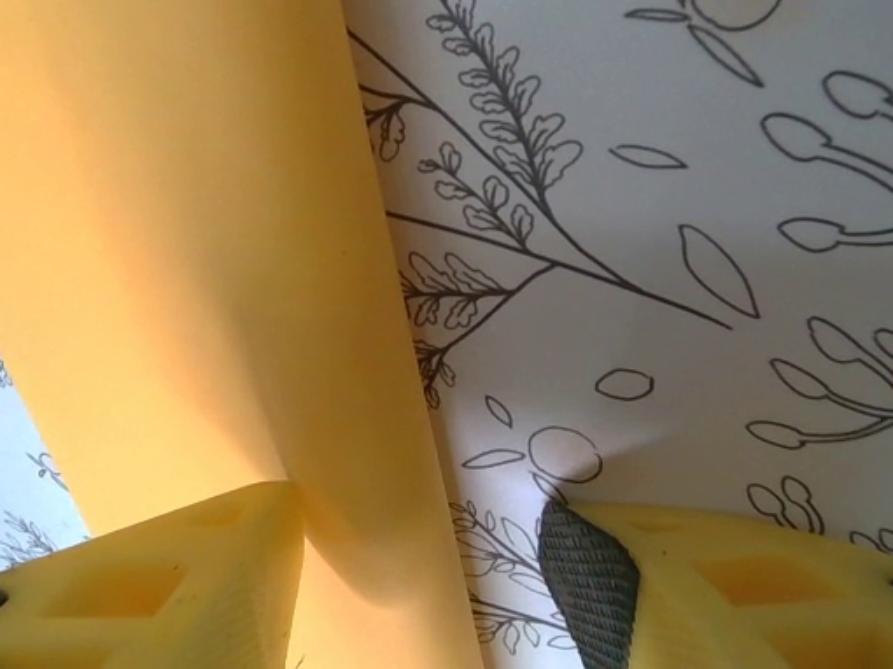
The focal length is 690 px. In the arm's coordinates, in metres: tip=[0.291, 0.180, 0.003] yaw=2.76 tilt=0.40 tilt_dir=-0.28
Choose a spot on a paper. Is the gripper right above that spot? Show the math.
Paper: pixel (135, 181)
Where the gripper would land: (446, 508)
Offset right in the image ≈ -0.037 m
Offset up in the image ≈ 0.044 m
Image right, in the arm's axes = (cos(yaw), sin(yaw)) = (cos(2.76), sin(2.76)) = (-0.928, 0.372)
Image up, in the arm's axes = (-sin(yaw), cos(yaw)) = (-0.372, -0.928)
Move = offset right × image right + offset up × image up = -0.037 × (-0.928, 0.372) + 0.044 × (-0.372, -0.928) = (0.018, -0.055) m
New position = tip + move = (0.291, 0.180) + (0.018, -0.055) = (0.309, 0.125) m
Distance to move = √(0.018² + (-0.055)²) = 0.058 m
Lined up (within 0.02 m)? 0.058 ≥ 0.02, so no
